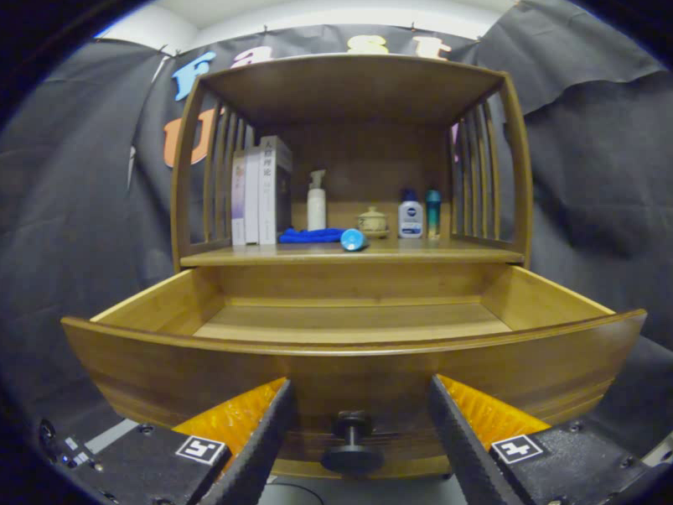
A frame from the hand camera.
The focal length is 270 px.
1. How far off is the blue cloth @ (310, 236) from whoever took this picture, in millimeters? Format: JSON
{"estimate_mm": 569}
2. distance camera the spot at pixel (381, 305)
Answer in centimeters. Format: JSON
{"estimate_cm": 46.5}
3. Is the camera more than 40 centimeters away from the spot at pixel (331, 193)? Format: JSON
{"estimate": true}
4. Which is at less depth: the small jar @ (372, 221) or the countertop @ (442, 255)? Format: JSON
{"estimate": "countertop"}
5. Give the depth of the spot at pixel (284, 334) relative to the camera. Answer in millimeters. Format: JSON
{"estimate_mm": 365}
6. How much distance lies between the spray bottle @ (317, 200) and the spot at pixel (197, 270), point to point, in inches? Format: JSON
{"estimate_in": 14.2}
